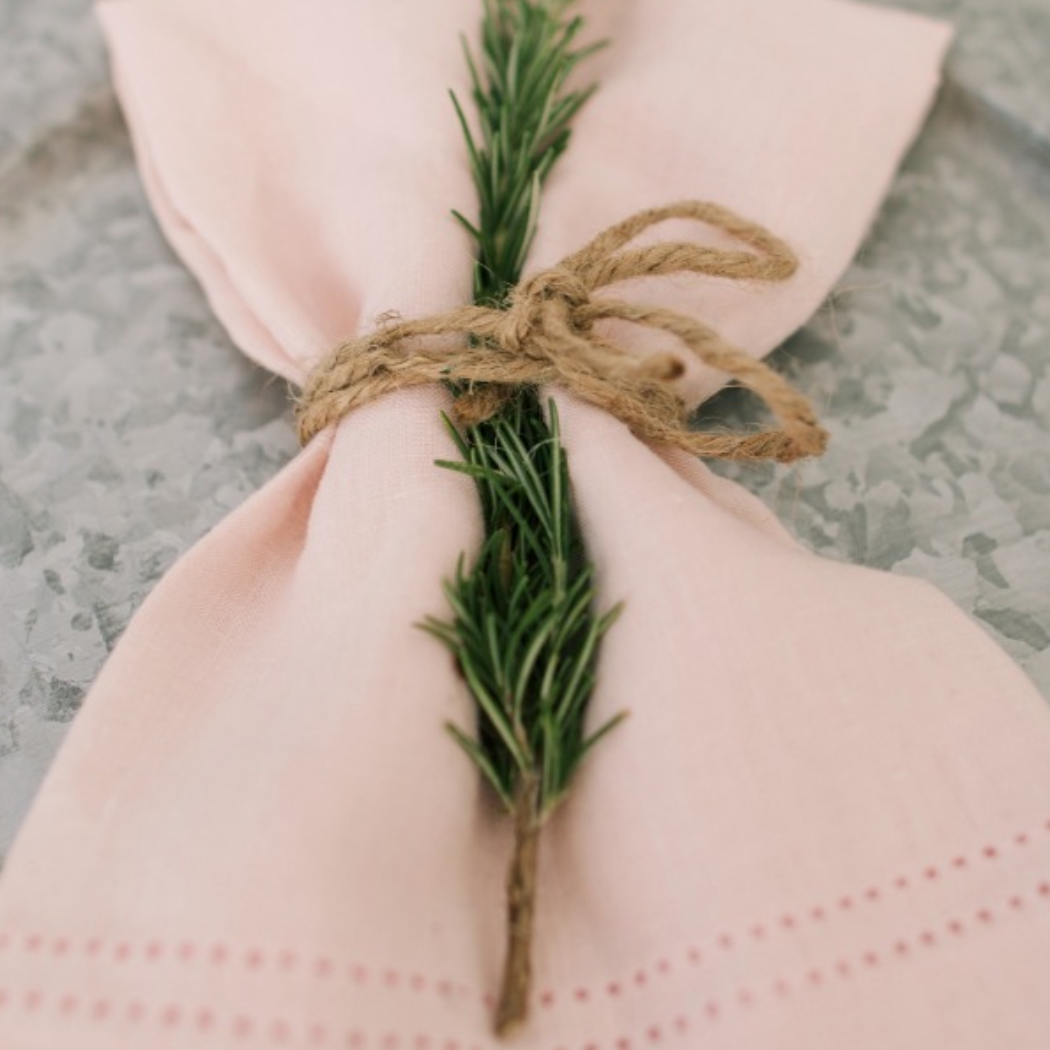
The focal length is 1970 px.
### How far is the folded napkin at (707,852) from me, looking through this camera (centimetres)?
27 cm.

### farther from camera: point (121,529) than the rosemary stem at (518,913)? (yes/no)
Yes.

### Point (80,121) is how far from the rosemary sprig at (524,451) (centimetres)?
11 cm.

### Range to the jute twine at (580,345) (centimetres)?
30 cm.

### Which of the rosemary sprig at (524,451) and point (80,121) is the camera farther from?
Point (80,121).

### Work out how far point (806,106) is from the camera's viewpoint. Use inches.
14 in.

